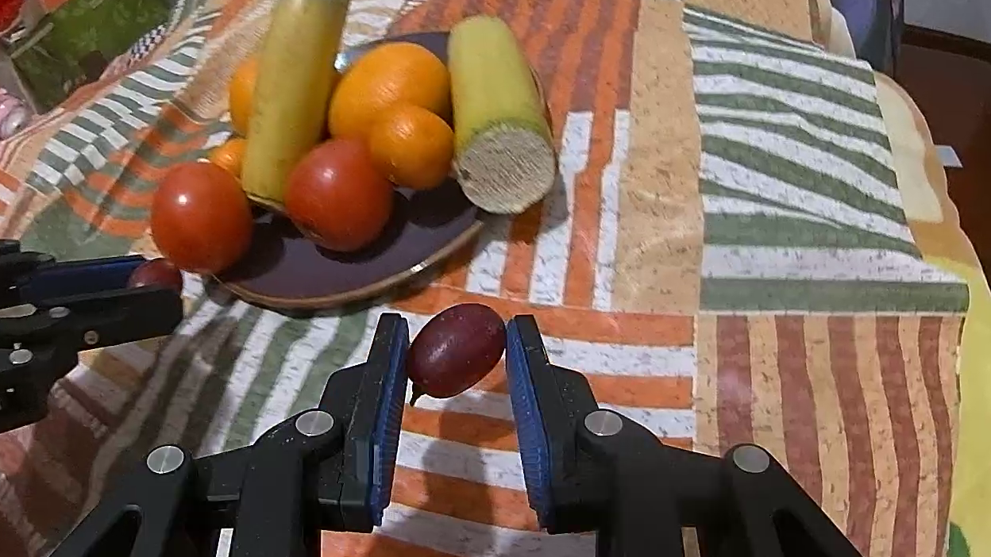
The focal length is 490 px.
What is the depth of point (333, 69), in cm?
22.0
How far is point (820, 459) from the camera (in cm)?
10.9
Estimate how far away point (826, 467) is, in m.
0.11
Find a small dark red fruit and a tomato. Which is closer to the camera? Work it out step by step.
Small dark red fruit: pixel (459, 343), depth ≈ 11.3 cm
Tomato: pixel (198, 221), depth ≈ 18.4 cm
Depths: 11.3 < 18.4
Closer: small dark red fruit
